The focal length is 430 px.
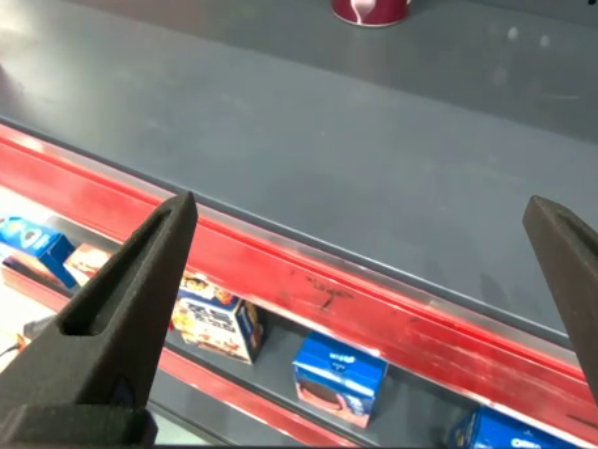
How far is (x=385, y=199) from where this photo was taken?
0.26 m

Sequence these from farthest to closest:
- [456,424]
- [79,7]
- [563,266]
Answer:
[456,424] > [79,7] > [563,266]

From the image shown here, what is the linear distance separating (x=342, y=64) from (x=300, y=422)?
548 millimetres

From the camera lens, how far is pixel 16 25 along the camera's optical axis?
1.342 feet

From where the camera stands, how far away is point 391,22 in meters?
0.39

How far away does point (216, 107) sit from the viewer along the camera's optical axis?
32.6cm

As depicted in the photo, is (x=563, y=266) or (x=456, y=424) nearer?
(x=563, y=266)

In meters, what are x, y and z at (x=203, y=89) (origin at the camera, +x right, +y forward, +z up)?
(-0.074, 0.342, 0.106)

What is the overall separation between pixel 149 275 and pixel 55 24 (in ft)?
1.38

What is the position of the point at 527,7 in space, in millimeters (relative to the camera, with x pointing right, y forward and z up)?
(236, 418, 224)

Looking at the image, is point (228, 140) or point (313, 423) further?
point (313, 423)

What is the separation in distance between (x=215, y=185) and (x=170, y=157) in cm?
4.2

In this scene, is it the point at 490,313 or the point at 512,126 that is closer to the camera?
the point at 490,313

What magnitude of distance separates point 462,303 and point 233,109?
0.21m

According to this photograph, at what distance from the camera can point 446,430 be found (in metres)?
0.64

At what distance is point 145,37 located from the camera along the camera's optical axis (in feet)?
1.29

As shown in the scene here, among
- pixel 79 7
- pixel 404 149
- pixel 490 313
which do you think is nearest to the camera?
pixel 490 313

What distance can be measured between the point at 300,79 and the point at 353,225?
0.16 meters

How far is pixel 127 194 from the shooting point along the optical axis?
271 mm

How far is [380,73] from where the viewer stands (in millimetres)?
342

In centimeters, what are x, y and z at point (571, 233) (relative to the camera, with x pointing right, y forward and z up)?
(6.9, 10.2, -0.2)

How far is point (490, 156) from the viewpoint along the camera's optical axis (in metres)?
0.28

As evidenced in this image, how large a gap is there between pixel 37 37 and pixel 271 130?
0.25 metres
